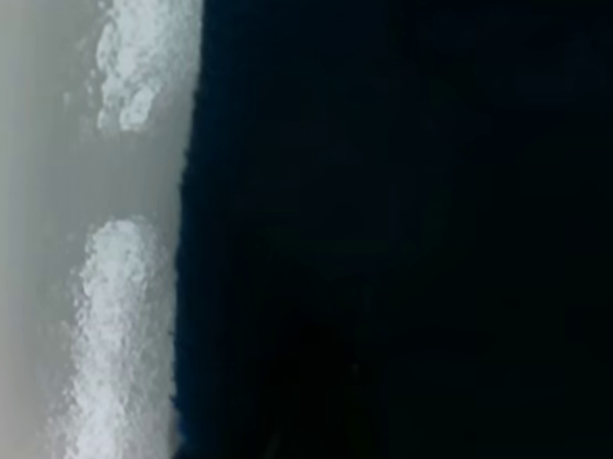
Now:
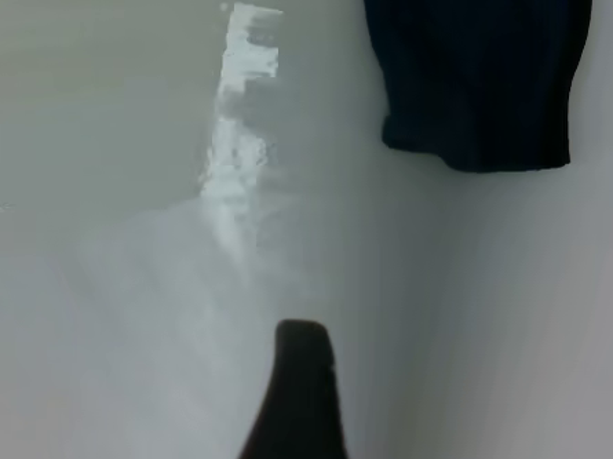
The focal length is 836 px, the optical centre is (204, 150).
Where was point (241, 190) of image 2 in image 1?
out of view
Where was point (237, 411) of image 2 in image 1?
out of view
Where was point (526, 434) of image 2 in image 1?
out of view
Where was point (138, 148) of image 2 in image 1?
out of view
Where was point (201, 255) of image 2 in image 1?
out of view
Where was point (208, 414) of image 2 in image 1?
out of view
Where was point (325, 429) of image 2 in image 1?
on the gripper
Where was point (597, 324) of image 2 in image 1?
out of view
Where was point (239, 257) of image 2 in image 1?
out of view
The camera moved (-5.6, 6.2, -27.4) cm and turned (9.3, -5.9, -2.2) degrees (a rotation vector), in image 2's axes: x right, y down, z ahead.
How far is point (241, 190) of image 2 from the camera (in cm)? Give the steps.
Match in image 1: out of view, so can't triangulate
Depth by eye ~ 41.3 cm
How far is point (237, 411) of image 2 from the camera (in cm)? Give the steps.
Match in image 1: out of view, so can't triangulate
Depth by eye ~ 43.2 cm
